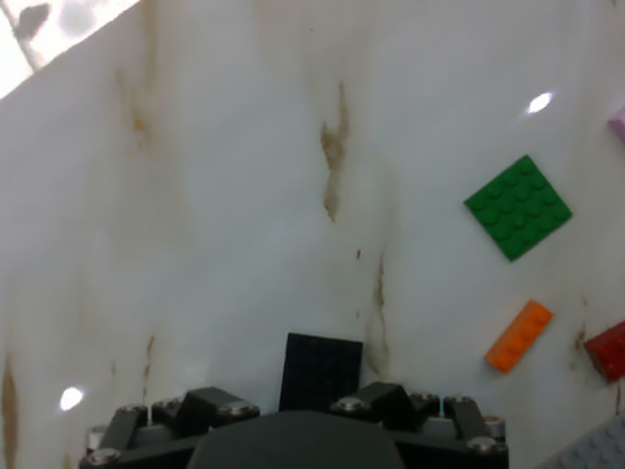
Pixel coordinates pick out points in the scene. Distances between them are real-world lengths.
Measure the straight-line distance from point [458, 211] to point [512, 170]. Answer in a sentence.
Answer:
The direct distance between point [458, 211] and point [512, 170] works out to 2.7 centimetres.
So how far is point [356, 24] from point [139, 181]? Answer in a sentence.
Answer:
Measured point to point, point [356, 24] and point [139, 181] are 11.0 centimetres apart.
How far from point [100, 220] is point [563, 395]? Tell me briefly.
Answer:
The distance from point [563, 395] to point [100, 220] is 21.0 centimetres.
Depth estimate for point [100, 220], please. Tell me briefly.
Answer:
The distance between the lens and point [100, 220] is 24.4 centimetres.
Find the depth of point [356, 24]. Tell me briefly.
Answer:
Point [356, 24] has a depth from the camera of 24.1 centimetres.
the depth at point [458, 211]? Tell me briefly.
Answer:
Measured from the camera, point [458, 211] is 24.9 centimetres away.
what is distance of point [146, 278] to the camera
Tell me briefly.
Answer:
The camera sees point [146, 278] at a depth of 24.7 centimetres.
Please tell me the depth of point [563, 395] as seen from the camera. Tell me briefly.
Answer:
Measured from the camera, point [563, 395] is 25.6 centimetres away.
